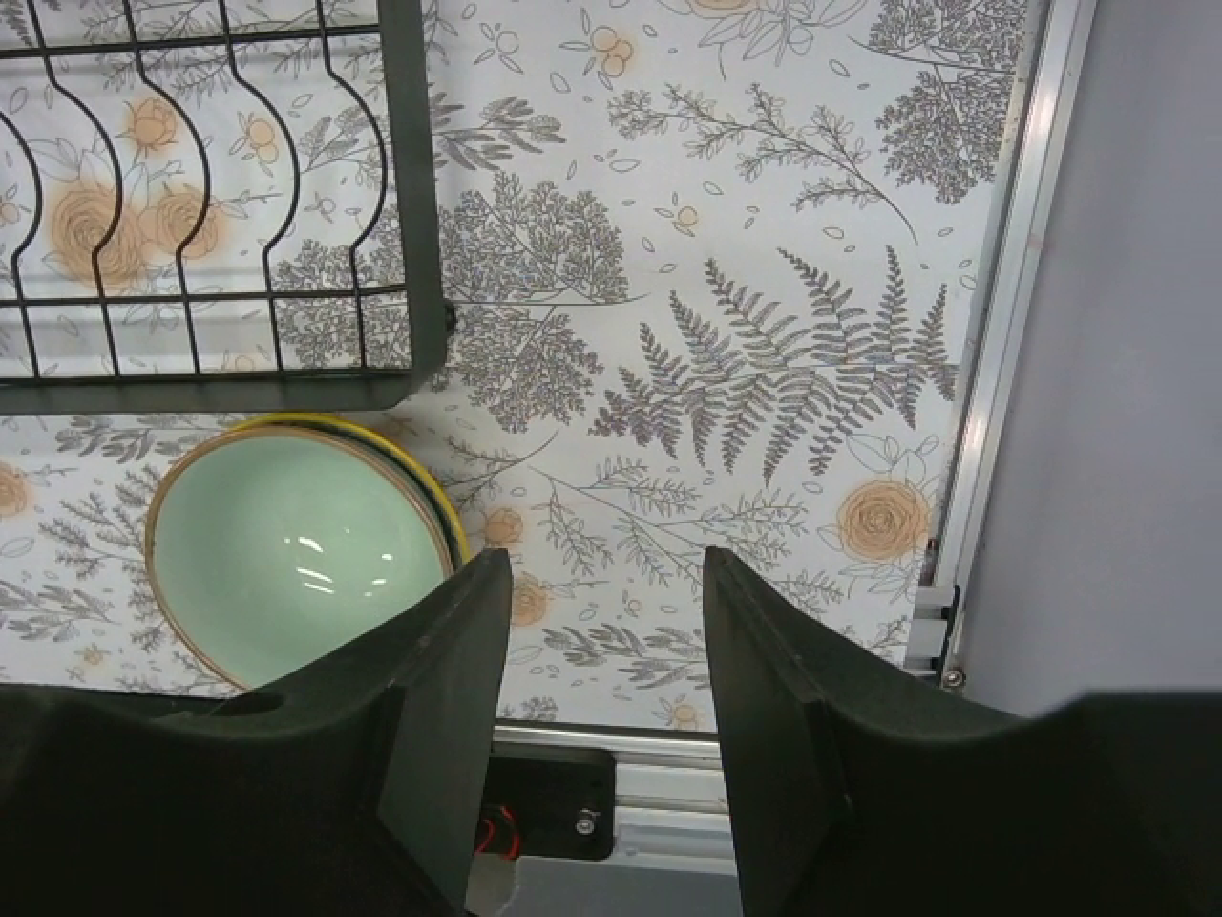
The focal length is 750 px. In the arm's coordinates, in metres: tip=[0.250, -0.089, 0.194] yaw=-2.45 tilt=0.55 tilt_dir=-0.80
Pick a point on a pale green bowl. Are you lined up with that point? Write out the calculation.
Pale green bowl: pixel (287, 543)
Going straight down, the gripper lands at: (633, 376)
Error right in the picture ≈ -0.144 m
Error up in the picture ≈ -0.064 m
Picture right, in the arm's axes = (cos(yaw), sin(yaw)) = (cos(-2.45), sin(-2.45)) = (-0.770, -0.638)
Picture up, in the arm's axes = (-sin(yaw), cos(yaw)) = (0.638, -0.770)
Move = error right × picture right + error up × picture up = -0.144 × (-0.770, -0.638) + (-0.064) × (0.638, -0.770) = (0.070, 0.141) m
Target = tip + move = (0.250, -0.089) + (0.070, 0.141) = (0.320, 0.052) m
Distance to move = √(0.070² + 0.141²) = 0.157 m
Lined up (within 0.02 m)? 0.157 ≥ 0.02, so no
